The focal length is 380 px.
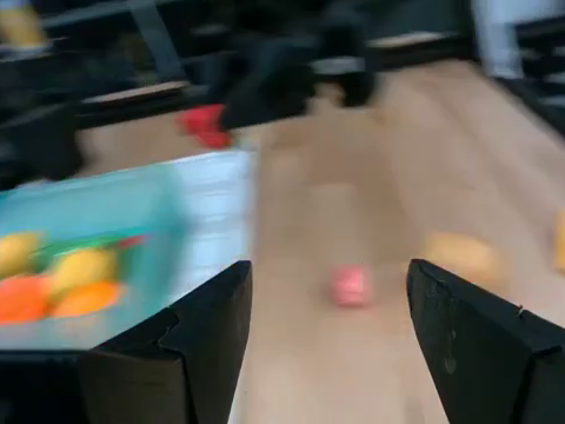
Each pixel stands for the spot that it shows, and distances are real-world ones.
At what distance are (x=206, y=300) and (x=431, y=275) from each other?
0.055 metres

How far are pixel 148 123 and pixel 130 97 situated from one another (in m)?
0.128

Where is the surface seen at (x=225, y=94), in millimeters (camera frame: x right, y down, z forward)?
(-39, -79, 260)

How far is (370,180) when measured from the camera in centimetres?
41.8

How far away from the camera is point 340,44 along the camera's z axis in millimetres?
274

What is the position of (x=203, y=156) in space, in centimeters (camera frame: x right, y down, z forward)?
(-10.9, -7.7, 52.9)

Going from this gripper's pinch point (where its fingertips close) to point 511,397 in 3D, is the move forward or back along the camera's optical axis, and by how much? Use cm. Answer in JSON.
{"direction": "back", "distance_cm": 4.9}

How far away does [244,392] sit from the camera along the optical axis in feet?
0.831

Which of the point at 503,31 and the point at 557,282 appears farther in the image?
the point at 503,31

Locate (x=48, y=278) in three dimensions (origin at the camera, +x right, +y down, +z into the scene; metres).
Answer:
(-0.194, 0.055, 0.318)

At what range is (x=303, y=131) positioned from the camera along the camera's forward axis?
0.545 m

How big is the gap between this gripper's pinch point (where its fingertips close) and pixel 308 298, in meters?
0.204

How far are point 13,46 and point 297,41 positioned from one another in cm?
216.7

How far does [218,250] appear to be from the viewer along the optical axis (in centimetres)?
36.5

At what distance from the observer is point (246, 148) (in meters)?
0.506

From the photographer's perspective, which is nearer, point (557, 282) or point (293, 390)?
point (293, 390)

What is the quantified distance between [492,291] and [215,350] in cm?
26.4

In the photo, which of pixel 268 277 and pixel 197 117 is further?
pixel 268 277

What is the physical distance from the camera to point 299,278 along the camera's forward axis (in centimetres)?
32.5

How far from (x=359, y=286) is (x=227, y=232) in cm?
15.3

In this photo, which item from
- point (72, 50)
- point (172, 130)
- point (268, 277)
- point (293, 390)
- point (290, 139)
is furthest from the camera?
point (72, 50)

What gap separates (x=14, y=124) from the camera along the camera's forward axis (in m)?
0.505

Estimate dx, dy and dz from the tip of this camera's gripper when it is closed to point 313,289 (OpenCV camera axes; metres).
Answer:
(0.013, 0.043, 0.204)

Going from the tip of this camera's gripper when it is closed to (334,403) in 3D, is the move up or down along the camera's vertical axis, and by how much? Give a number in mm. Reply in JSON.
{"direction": "down", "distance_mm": 100}

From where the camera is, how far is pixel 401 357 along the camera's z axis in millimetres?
252

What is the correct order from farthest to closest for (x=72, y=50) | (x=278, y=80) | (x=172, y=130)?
1. (x=72, y=50)
2. (x=172, y=130)
3. (x=278, y=80)

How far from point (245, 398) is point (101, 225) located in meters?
0.271
